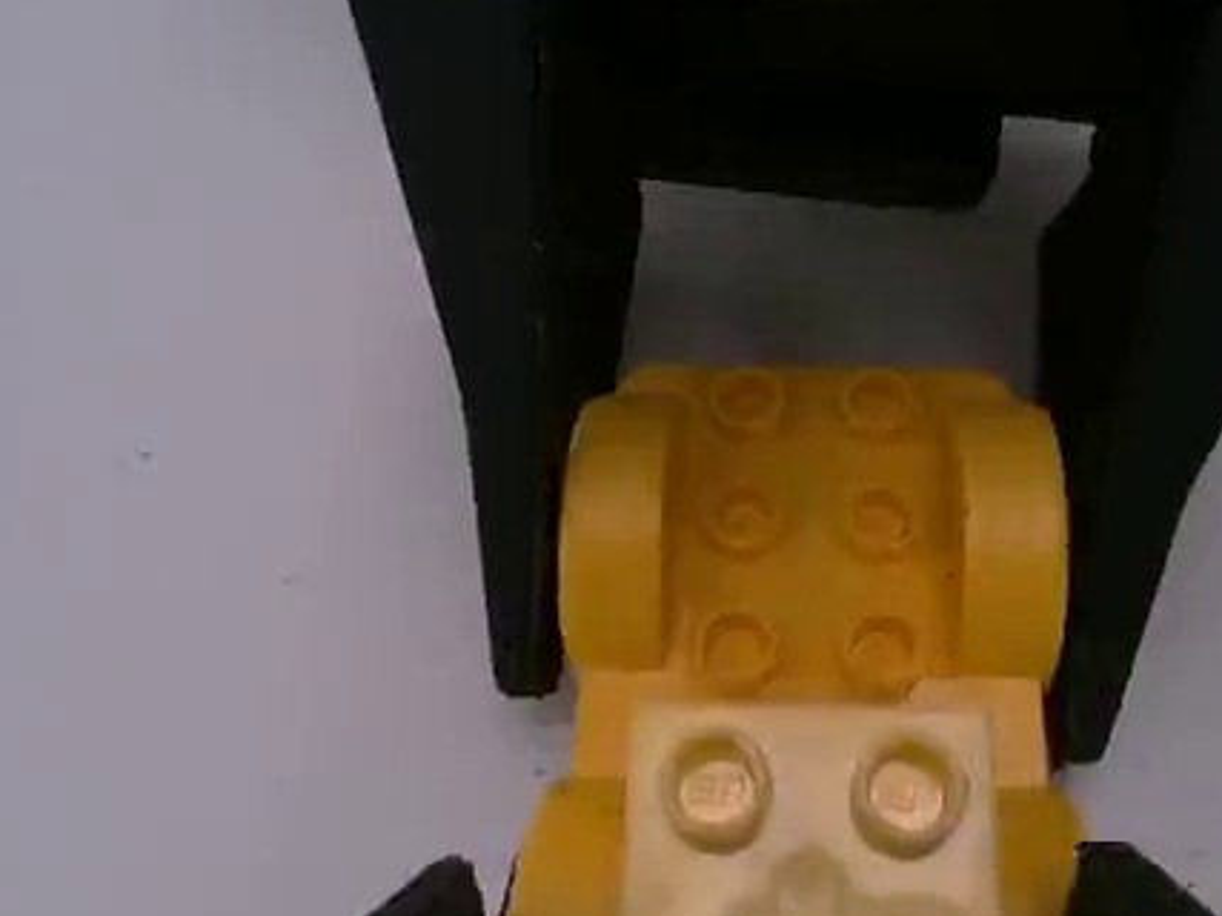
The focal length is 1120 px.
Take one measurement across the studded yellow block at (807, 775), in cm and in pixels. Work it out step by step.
Real size ≈ 4.8 cm
Edge pixels: (573, 775), (1048, 775)
Size in the image = 1048 - 573 = 475 px
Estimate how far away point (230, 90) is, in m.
0.199
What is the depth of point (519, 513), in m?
0.123
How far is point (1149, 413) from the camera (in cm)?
11.5
